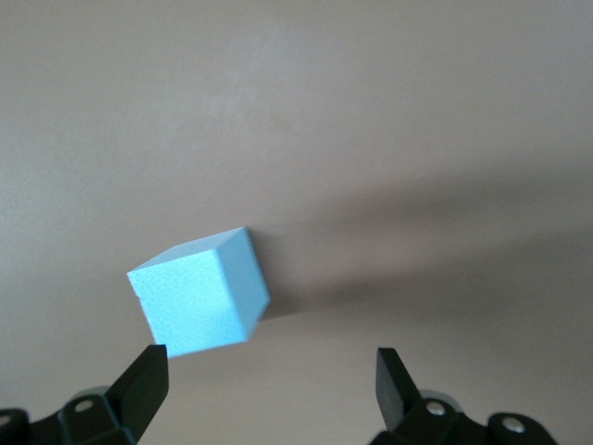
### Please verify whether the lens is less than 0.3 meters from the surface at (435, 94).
yes

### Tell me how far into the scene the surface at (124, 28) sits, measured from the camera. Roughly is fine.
0.25 meters

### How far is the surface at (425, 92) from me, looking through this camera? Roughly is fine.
0.23 meters

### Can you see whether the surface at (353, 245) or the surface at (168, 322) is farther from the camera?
the surface at (353, 245)

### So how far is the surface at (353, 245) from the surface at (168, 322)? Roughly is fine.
0.13 meters

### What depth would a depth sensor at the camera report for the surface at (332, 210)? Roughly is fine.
0.26 meters

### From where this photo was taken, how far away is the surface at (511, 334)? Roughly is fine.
0.25 meters

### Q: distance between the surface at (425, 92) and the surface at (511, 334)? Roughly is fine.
0.18 meters

